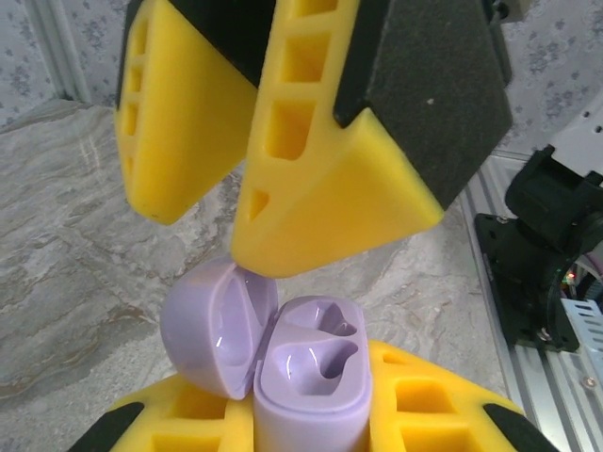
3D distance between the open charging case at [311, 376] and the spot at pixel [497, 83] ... 6.7 cm.
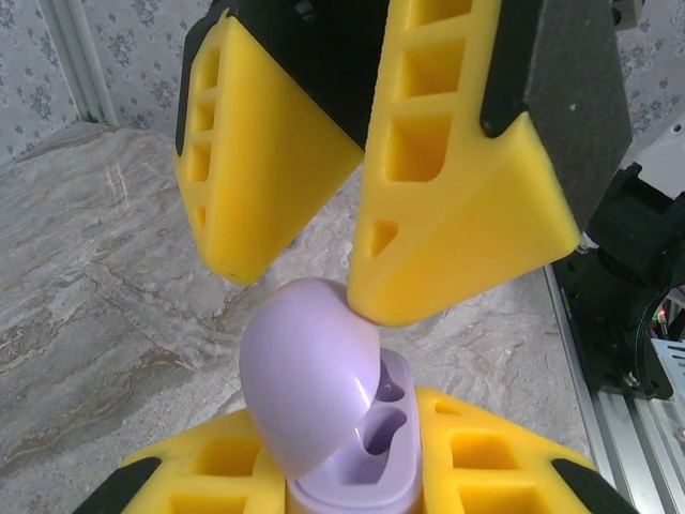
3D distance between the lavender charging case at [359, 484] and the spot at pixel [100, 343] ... 37.5 cm.
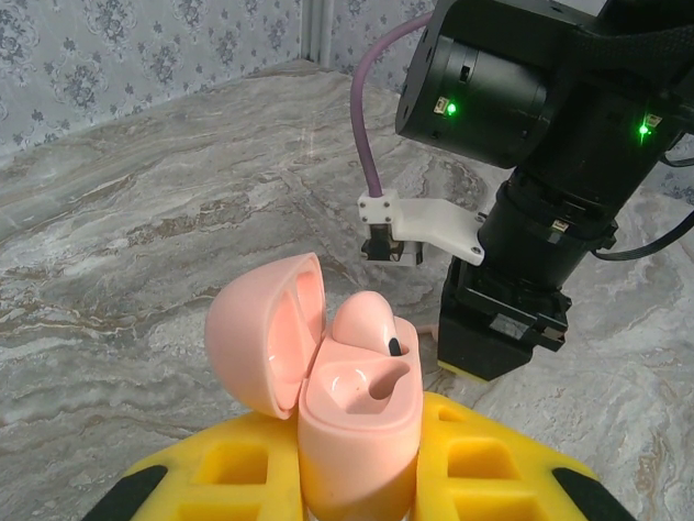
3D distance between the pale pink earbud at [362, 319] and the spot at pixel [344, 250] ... 31.1 cm.
